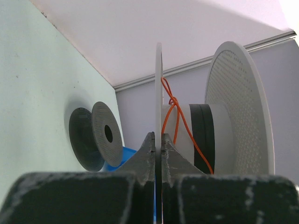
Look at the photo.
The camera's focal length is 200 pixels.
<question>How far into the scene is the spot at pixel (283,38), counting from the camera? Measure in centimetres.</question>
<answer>~92.9 centimetres</answer>
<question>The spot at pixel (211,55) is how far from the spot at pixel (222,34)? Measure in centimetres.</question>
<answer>~14.1 centimetres</answer>
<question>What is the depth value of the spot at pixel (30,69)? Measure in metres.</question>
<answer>~0.451 metres</answer>
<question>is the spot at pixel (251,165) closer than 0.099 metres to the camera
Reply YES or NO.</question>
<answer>NO</answer>
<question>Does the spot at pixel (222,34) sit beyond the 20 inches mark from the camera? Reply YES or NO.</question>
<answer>YES</answer>
